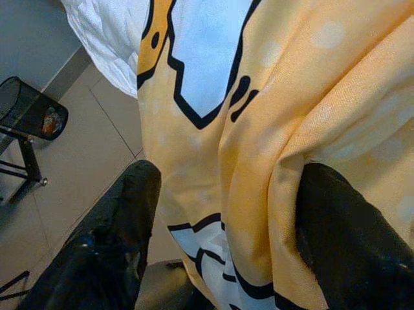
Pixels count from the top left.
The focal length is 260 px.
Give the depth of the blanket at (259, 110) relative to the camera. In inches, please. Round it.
roughly 4 inches
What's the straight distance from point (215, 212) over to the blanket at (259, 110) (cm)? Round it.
roughly 9 centimetres
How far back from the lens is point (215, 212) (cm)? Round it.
roughly 16 centimetres
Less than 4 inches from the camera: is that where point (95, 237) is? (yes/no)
yes
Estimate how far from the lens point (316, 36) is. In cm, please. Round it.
roughly 8 centimetres
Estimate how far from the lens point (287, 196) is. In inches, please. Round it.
roughly 3 inches
